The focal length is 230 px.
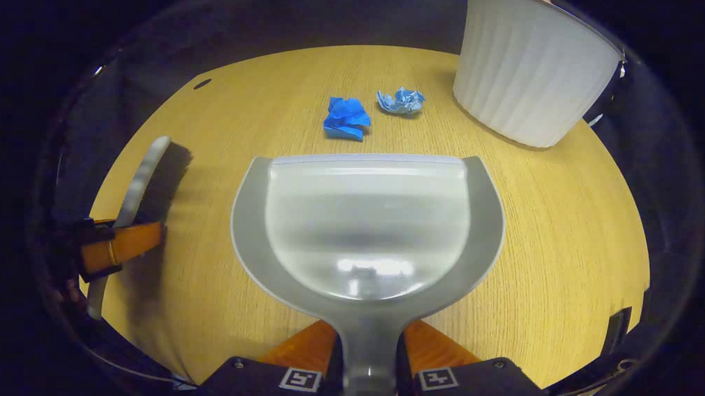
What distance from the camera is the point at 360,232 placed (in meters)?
0.167

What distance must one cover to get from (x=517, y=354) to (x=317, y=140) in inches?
12.05

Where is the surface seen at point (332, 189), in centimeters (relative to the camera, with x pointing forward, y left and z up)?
(18.4, 1.6, 0.8)

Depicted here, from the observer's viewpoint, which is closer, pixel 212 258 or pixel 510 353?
pixel 510 353

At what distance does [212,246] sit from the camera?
0.173m

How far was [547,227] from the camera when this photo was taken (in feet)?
0.526

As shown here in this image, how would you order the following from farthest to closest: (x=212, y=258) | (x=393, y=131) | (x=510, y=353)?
(x=393, y=131) → (x=212, y=258) → (x=510, y=353)

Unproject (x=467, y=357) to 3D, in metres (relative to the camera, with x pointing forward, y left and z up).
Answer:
(0.067, -0.053, -0.083)

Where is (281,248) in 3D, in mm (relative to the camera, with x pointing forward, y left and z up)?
(165, 56, -44)

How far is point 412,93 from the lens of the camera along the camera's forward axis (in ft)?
0.747

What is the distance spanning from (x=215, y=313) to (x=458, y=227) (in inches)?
8.71

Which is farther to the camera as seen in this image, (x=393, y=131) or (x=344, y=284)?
(x=393, y=131)

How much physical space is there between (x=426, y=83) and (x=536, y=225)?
0.892 ft

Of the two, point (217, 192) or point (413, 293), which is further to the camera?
point (217, 192)

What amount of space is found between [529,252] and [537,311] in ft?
0.213

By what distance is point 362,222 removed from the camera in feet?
0.557

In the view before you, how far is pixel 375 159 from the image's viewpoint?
184 mm

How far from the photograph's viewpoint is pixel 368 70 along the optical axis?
31.4 cm

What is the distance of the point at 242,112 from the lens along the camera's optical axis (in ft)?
0.907

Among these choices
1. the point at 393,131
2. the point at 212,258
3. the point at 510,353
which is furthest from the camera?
the point at 393,131

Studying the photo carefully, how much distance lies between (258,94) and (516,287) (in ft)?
1.416

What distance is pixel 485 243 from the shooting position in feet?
0.435

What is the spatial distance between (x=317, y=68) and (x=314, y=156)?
26.2 centimetres
